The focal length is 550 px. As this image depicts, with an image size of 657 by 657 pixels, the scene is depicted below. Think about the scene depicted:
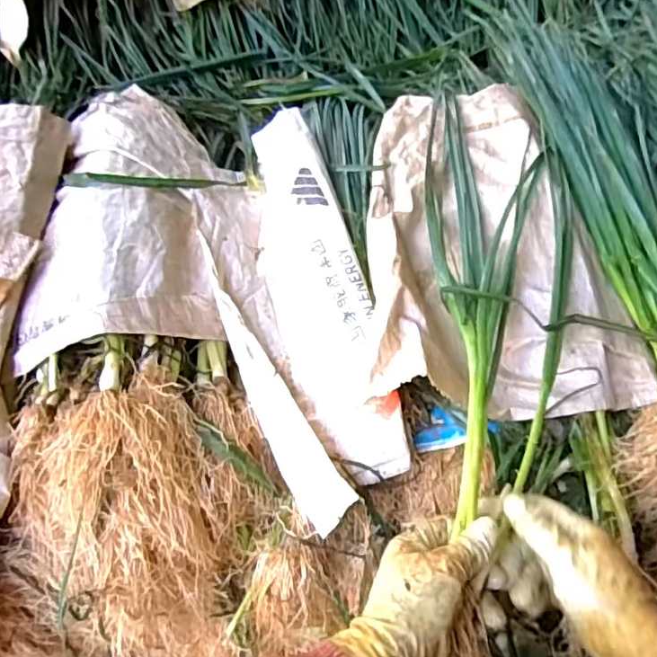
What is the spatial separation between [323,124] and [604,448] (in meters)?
0.558

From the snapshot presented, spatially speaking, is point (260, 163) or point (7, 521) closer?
point (7, 521)

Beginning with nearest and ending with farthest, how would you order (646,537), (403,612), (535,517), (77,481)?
(403,612), (535,517), (77,481), (646,537)

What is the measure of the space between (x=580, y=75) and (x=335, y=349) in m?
0.484

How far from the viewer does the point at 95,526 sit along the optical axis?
0.429m

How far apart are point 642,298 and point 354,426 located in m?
0.327

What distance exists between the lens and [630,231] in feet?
1.919

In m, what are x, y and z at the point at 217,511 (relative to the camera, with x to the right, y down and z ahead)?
(-0.097, 0.160, 0.470)

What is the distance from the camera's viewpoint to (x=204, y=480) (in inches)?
18.58

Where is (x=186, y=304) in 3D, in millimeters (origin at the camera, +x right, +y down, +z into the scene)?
(-144, -24, 557)

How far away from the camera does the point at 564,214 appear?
59.8cm

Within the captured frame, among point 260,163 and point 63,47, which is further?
point 63,47

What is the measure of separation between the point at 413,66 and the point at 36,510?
0.875 m

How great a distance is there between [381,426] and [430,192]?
27.7cm

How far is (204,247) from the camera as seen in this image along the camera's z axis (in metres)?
0.609

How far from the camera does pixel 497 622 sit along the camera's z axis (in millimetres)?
351

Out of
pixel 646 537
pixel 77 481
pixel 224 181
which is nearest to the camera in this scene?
pixel 77 481

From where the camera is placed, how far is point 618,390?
0.524 meters

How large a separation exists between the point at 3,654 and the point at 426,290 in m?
0.506

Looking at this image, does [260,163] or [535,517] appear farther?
[260,163]

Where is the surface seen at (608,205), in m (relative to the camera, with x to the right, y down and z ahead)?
(0.310, -0.135, 0.611)

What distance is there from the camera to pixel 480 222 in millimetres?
600

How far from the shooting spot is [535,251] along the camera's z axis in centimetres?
57.9
